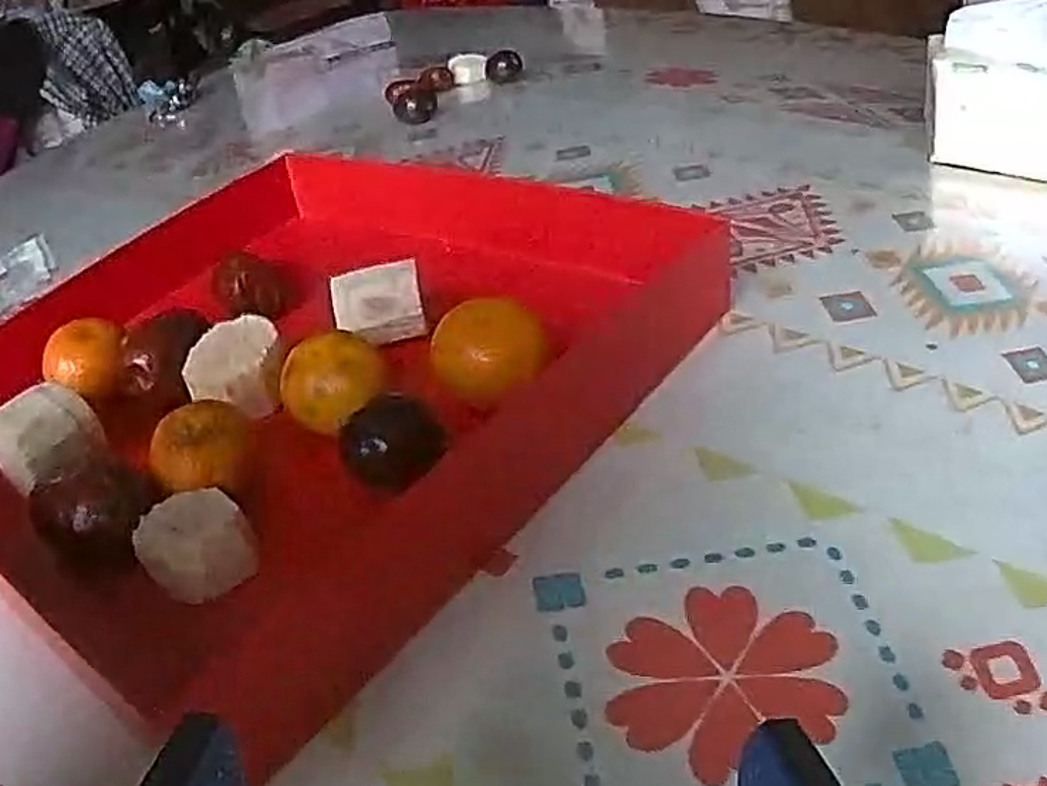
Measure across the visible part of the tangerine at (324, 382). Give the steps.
Actual size: about 3.2 cm
Edges: (290, 415), (367, 341)
Size in pixels = sqrt((367 - 290)^2 + (415 - 341)^2) = 107 px
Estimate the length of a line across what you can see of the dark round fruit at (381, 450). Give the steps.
Actual size: about 2.7 cm
Edges: (353, 474), (430, 410)
Size in pixels = sqrt((430 - 353)^2 + (474 - 410)^2) = 100 px
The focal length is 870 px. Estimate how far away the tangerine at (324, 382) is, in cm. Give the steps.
Depth = focal length * actual size / size in pixels = 870 * 3.2 / 107 = 26.0 cm
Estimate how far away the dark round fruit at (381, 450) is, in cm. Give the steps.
Depth = focal length * actual size / size in pixels = 870 * 2.7 / 100 = 23.5 cm
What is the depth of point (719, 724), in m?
0.177
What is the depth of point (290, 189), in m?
0.408
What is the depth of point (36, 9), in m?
3.557
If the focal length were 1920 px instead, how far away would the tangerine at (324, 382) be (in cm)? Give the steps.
Depth = focal length * actual size / size in pixels = 1920 * 3.2 / 107 = 57.4 cm
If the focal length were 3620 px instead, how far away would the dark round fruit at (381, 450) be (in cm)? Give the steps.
Depth = focal length * actual size / size in pixels = 3620 * 2.7 / 100 = 97.7 cm
